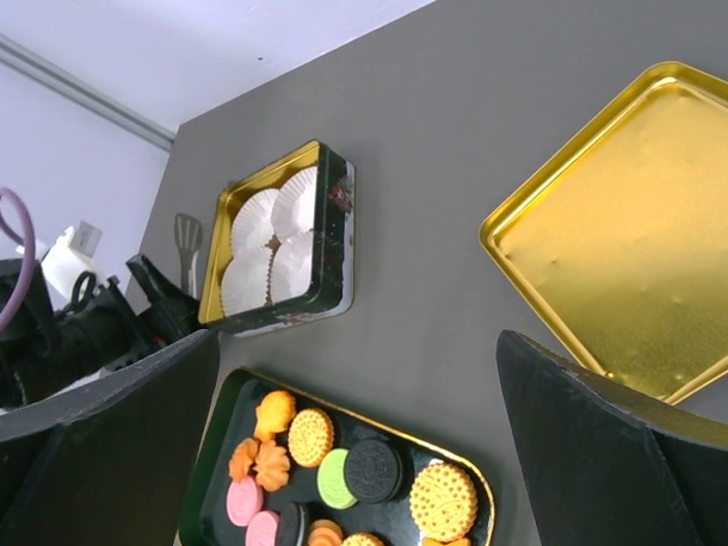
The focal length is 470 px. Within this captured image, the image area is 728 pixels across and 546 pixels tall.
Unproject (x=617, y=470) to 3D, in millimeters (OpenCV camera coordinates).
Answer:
(43, 34, 79)

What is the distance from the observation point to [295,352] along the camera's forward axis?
1.532 feet

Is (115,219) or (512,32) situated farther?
(115,219)

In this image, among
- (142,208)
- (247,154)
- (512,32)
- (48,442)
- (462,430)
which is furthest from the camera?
(142,208)

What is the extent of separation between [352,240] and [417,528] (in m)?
0.253

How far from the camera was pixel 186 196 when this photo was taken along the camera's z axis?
0.745 metres

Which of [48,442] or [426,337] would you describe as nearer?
[48,442]

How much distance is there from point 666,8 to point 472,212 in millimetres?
196

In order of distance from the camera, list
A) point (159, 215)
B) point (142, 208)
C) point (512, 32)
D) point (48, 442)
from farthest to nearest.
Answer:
point (142, 208) > point (159, 215) > point (512, 32) > point (48, 442)

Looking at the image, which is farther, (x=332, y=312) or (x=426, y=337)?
(x=332, y=312)

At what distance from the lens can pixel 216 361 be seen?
14.8 cm

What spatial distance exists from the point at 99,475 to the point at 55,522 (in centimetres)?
1.2

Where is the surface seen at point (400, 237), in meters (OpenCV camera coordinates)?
(0.033, -0.032, 0.426)

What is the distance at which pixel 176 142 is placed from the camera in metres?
0.851

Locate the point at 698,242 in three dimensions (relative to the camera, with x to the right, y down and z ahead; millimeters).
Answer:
(196, -18, 269)

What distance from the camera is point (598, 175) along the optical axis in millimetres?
320

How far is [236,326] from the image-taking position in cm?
48.2

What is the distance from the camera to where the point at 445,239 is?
1.288 feet

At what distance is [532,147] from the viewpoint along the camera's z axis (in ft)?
1.199

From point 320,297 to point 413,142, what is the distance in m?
0.176

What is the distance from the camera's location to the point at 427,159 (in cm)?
43.5

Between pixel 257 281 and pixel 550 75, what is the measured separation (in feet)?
1.112
